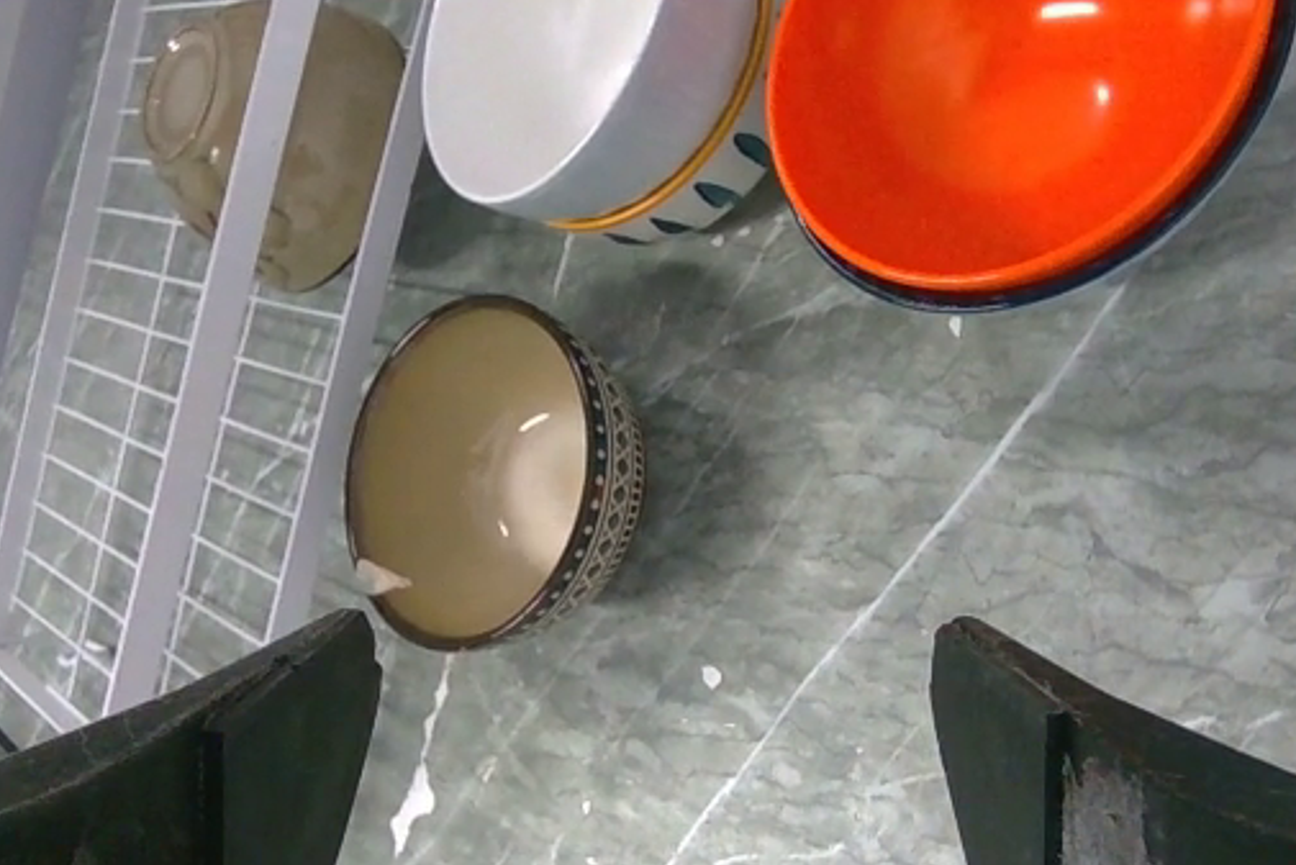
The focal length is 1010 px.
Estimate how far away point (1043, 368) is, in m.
0.274
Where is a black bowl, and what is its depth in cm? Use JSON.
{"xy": [920, 299], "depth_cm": 23.5}
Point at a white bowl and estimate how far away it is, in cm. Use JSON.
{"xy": [588, 34], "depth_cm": 27.3}
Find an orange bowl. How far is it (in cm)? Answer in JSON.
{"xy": [1007, 80], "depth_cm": 24.9}
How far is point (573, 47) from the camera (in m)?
0.280
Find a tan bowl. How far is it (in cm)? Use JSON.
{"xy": [499, 440], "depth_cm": 36.3}
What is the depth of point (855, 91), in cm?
25.5
